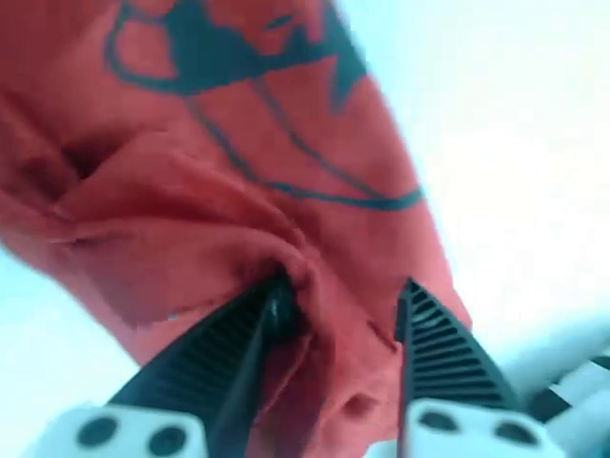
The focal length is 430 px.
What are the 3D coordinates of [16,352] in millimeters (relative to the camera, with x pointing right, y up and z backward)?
(-109, -45, -157)

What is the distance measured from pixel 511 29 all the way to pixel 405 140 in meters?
0.049

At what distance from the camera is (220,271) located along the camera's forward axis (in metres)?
0.134

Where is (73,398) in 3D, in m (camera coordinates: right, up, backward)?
(-0.092, -0.065, -0.165)

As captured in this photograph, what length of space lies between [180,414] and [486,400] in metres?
0.058

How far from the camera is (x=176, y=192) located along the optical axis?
12.8cm

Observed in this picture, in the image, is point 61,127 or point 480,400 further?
point 61,127

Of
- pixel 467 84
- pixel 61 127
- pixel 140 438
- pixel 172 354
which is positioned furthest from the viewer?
pixel 467 84

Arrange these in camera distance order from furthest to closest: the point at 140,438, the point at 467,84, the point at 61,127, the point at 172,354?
the point at 467,84, the point at 61,127, the point at 172,354, the point at 140,438

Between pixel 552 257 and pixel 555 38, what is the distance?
8.1 centimetres

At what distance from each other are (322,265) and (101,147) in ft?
0.246

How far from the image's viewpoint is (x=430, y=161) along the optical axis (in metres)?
0.154

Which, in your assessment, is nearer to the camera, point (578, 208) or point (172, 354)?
point (172, 354)

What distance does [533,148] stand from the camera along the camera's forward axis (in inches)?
6.18

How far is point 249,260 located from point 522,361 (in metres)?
0.131

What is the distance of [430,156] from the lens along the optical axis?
0.502 feet

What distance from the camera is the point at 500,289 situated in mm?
174

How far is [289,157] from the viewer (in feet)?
0.432

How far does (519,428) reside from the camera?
7.5cm

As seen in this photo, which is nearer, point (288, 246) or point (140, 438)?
point (140, 438)

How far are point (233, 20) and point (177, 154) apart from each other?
4.1 centimetres

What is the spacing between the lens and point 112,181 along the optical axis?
4.92 inches

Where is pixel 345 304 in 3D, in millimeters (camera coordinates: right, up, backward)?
(10, -25, -141)
